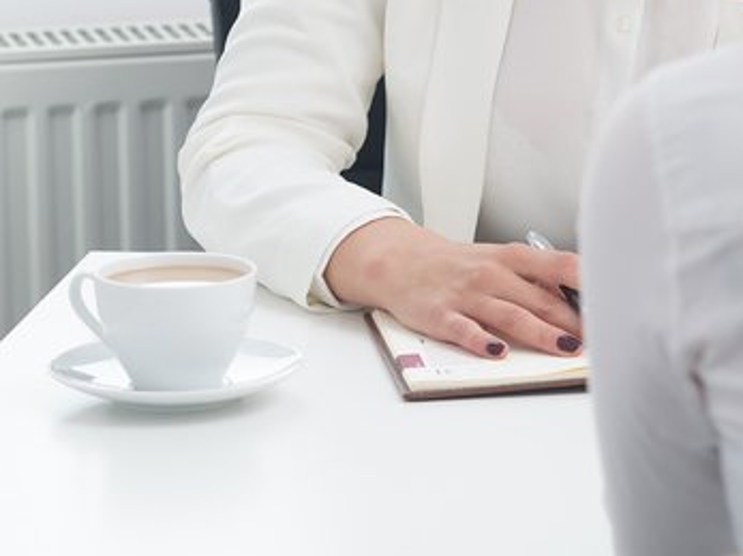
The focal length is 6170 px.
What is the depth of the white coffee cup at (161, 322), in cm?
303.3
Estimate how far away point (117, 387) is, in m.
3.057
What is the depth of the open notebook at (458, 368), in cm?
308.9
